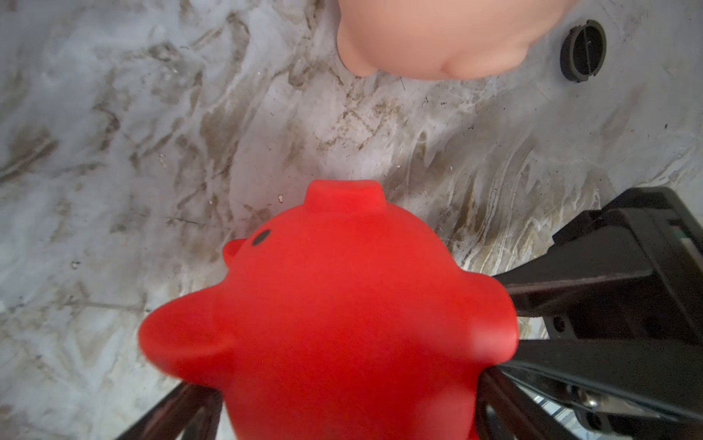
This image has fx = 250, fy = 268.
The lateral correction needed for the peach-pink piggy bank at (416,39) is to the right.
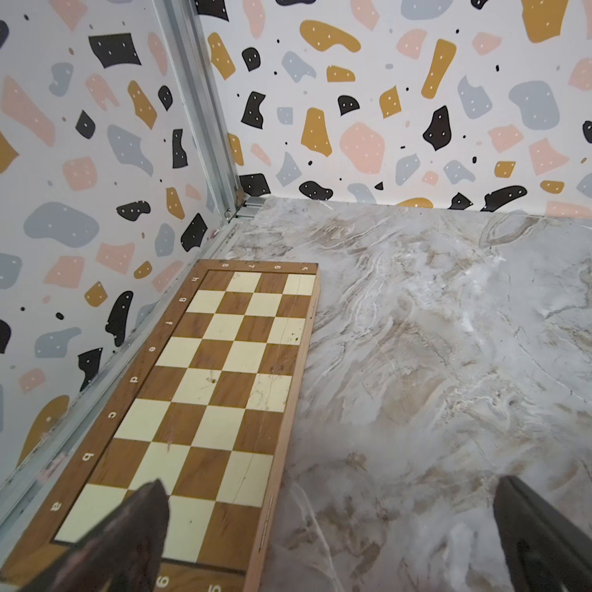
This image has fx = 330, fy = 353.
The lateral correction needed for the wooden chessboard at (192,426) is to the left.
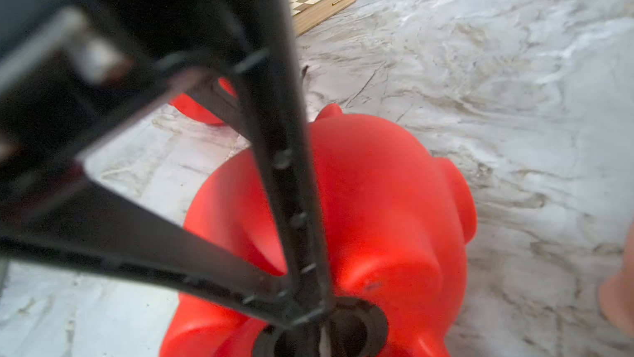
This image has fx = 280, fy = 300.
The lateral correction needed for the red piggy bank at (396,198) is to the right.
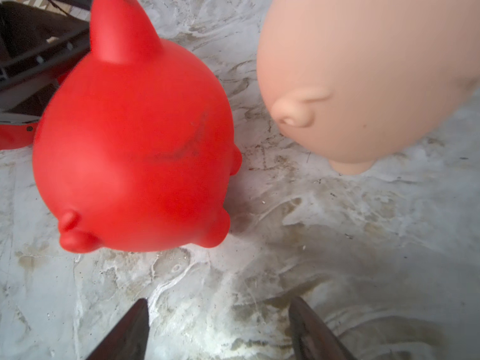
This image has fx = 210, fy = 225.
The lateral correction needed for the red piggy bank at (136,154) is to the left.
